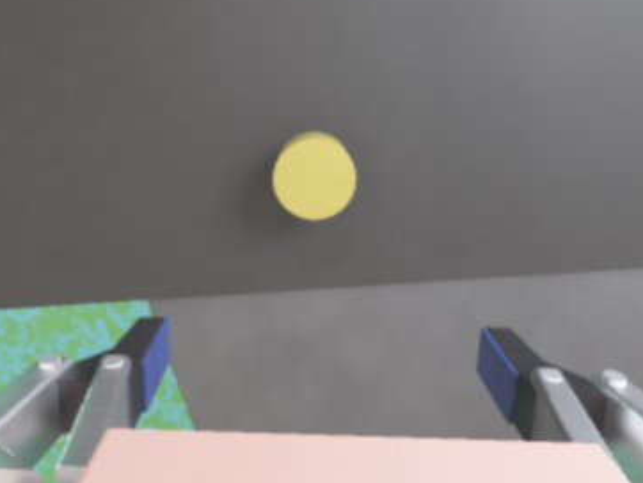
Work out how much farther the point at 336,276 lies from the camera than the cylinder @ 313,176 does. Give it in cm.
6.6 cm
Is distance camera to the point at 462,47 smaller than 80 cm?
yes
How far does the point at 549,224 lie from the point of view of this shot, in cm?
38.0 cm
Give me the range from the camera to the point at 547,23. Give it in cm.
33.3 cm
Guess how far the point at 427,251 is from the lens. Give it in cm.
38.4 cm
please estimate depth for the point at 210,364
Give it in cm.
41.2 cm
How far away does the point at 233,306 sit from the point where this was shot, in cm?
39.7 cm
